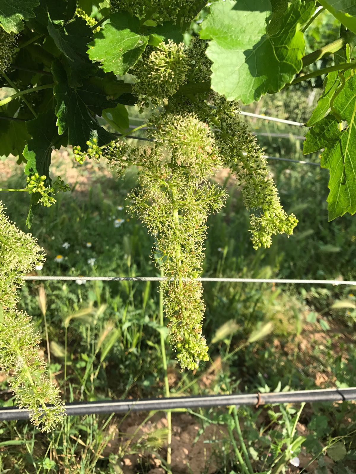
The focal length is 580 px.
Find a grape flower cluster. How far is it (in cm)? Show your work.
Pixel: (160, 72)
Endpoints: (141, 110), (180, 43)
Size in pixels = sqrt((180 - 141)**2 + (110 - 43)**2) = 78 px
True size ~ 6.6 cm
Distance from the camera = focal length * true size / size in pixels = 580 * 6.6 / 78 = 49.1 cm
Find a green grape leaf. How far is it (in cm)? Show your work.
Pixel: (75, 113)
Endpoints: (51, 67), (99, 144)
Size in pixels = sqrt((99 - 51)**2 + (144 - 67)**2) = 91 px
True size ~ 9.0 cm
Distance from the camera = focal length * true size / size in pixels = 580 * 9.0 / 91 = 57.4 cm
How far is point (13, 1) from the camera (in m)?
0.522
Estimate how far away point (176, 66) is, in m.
0.489
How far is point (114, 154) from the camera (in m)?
0.529
